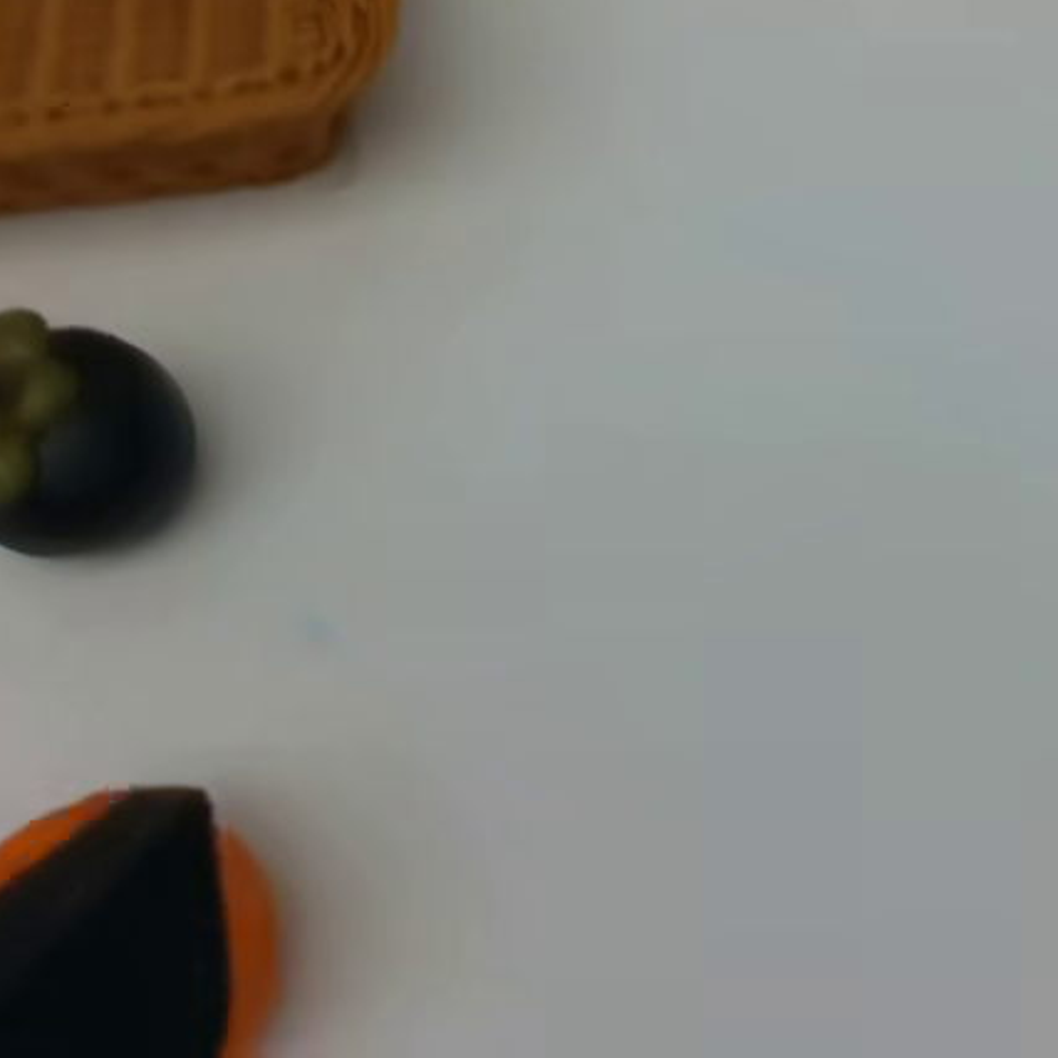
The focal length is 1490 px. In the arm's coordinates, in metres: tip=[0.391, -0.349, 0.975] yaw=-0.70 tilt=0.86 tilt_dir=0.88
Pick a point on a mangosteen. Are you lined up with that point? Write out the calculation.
Mangosteen: pixel (68, 439)
Spot straight below the gripper: below the image
Gap right in the image ≈ -0.167 m
Gap up in the image ≈ 0.155 m
Image right, in the arm's axes = (cos(yaw), sin(yaw)) = (cos(-0.70), sin(-0.70)) = (0.765, -0.644)
Image up, in the arm's axes = (-sin(yaw), cos(yaw)) = (0.644, 0.765)
Move = gap right × image right + gap up × image up = -0.167 × (0.765, -0.644) + 0.155 × (0.644, 0.765) = (-0.028, 0.226) m
Target = tip + move = (0.391, -0.349) + (-0.028, 0.226) = (0.363, -0.123) m
Distance to move = √((-0.028)² + 0.226²) = 0.228 m
Lined up (within 0.02 m)? 0.228 ≥ 0.02, so no
